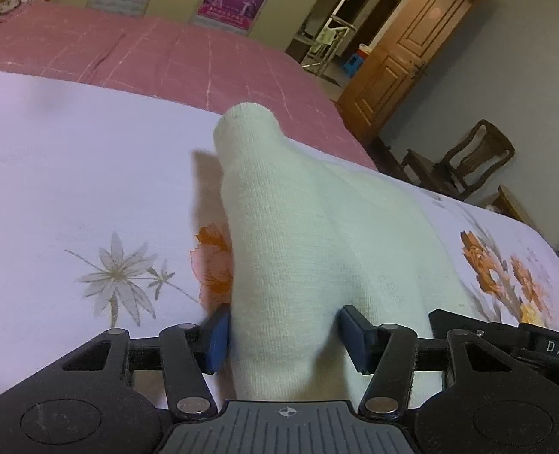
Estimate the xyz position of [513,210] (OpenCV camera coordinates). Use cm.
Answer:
(146.5, -12.1, 162.6)

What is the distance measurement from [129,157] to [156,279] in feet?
0.33

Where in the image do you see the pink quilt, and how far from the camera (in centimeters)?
(159, 51), 99.6 centimeters

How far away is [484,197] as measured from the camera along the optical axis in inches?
80.40

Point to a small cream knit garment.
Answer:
(310, 248)

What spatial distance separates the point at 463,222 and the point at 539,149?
1.98m

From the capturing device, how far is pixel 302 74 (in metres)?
1.58

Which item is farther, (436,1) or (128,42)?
(436,1)

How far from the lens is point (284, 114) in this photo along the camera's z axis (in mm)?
1077

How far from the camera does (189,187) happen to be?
22.7cm

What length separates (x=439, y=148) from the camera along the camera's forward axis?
2.43 metres

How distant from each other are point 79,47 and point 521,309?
1.44 m

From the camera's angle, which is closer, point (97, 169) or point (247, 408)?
point (247, 408)

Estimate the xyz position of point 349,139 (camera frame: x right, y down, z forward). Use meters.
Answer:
(0.274, -0.347, 1.219)

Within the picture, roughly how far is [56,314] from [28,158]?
11.4 centimetres

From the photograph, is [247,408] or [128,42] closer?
[247,408]

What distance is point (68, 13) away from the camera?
1.05m

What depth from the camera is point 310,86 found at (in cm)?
147.7

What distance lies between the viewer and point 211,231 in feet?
0.70
